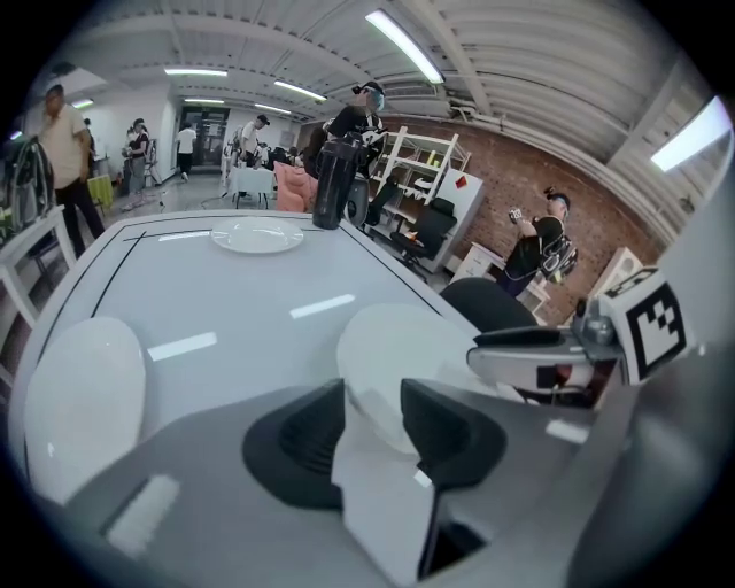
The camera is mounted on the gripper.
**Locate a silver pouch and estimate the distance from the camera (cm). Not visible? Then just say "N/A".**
N/A

